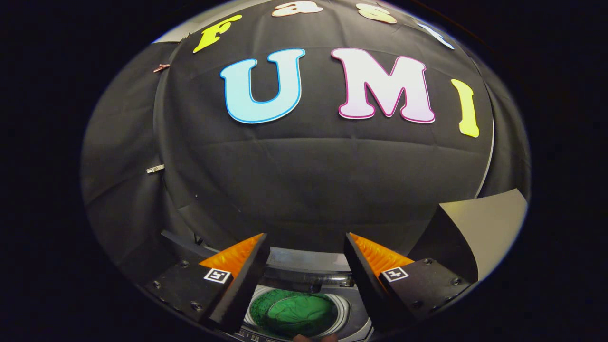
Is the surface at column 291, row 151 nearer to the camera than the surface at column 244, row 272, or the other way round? The surface at column 244, row 272
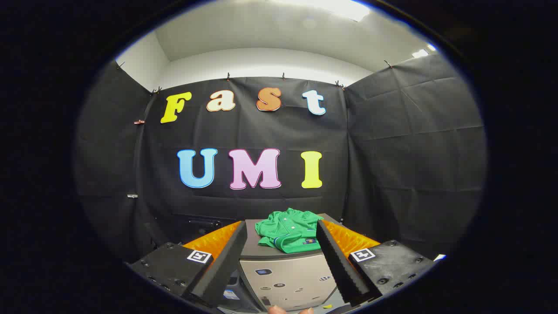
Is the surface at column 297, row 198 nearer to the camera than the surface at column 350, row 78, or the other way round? The surface at column 297, row 198
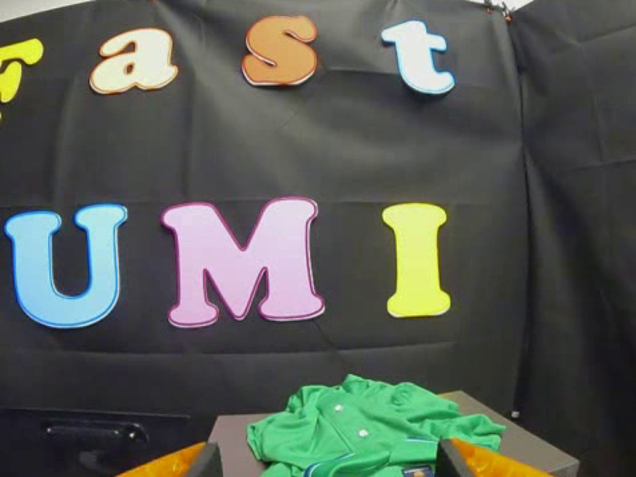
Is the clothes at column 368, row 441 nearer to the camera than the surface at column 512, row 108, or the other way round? The clothes at column 368, row 441
